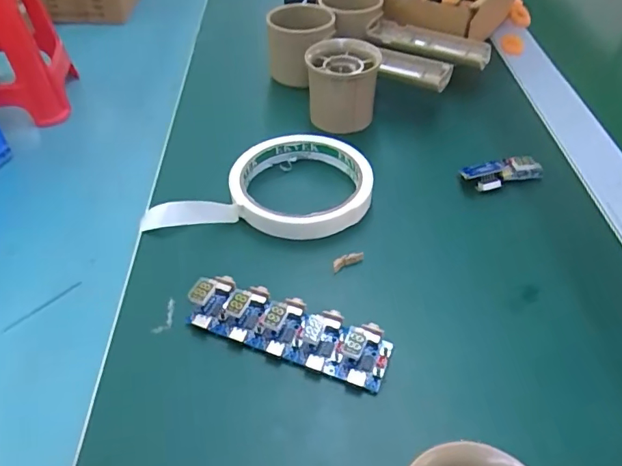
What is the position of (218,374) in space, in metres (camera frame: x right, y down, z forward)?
(-0.048, 0.073, 0.261)

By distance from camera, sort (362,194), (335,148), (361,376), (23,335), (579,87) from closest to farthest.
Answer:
(361,376) → (362,194) → (335,148) → (23,335) → (579,87)

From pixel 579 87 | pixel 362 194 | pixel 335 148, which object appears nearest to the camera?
pixel 362 194

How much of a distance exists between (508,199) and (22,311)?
1117 millimetres

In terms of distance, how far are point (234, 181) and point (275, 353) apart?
0.429 feet

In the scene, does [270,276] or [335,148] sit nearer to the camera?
[270,276]

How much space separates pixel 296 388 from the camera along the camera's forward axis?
9.85 inches

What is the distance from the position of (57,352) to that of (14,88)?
0.77 meters

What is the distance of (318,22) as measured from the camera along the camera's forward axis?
0.41 metres

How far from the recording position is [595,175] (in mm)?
362

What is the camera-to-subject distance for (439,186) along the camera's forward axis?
0.36m

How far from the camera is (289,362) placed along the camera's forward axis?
0.849 ft

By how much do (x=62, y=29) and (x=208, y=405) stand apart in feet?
6.70

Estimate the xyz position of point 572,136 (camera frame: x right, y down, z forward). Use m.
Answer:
(0.203, -0.075, 0.395)

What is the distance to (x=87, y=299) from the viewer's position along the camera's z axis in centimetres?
117.8

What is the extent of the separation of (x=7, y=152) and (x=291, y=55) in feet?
4.09

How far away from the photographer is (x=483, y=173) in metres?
0.35

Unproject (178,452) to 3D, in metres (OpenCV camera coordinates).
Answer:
(-0.062, 0.103, 0.238)

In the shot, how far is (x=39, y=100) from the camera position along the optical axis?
1.45 metres

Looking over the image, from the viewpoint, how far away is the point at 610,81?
1.35 m

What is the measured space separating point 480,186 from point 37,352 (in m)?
1.14

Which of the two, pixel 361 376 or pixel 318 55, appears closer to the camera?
pixel 361 376

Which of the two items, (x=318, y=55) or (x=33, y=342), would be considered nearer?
(x=318, y=55)
